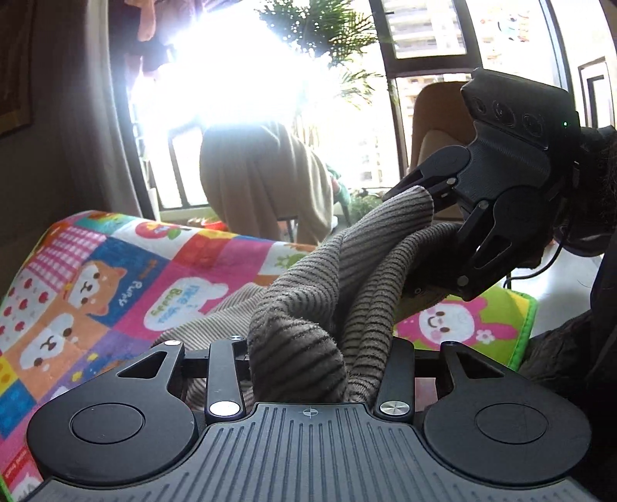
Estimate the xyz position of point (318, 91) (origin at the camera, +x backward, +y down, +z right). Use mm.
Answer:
(-1859, -1156, 52)

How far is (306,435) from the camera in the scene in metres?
0.055

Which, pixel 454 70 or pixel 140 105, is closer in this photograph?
pixel 454 70

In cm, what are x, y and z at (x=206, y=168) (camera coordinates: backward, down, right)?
(-124.9, -39.3, -48.8)

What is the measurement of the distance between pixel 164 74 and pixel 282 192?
206.8 cm

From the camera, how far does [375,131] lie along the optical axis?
2.007 metres

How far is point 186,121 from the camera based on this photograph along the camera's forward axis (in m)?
2.810

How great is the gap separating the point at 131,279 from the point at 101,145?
1.721ft

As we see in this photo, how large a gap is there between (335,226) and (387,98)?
1.082 meters

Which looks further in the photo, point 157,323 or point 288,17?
point 288,17

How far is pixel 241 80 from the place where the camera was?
2254 mm

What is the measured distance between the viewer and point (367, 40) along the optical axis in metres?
1.625

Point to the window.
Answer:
(239,77)

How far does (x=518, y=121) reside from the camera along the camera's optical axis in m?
0.138

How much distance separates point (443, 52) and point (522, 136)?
2049 millimetres

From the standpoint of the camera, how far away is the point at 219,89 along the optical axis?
94.56 inches

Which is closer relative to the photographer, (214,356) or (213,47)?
(214,356)

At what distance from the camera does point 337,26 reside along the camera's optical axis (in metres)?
1.596
